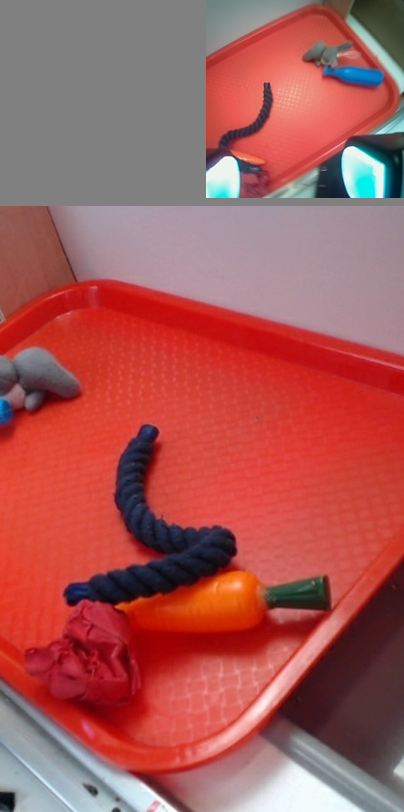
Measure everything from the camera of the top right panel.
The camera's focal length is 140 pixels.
The red tray at x=341, y=119 is at a depth of 26.6 cm.
In this image, the depth of the grey plush toy at x=326, y=53 is roughly 25.9 cm.
The estimated depth of the light blue bottle at x=356, y=76 from the camera is 26.4 cm.
From the viewpoint of this photo, point x=298, y=181 is 23.9 cm away.
The photo places the orange carrot at x=248, y=158 at a depth of 23.1 cm.
Point x=401, y=74 has a depth from the camera of 30.1 cm.
From the viewpoint of this photo, point x=217, y=23 is 24.7 cm away.
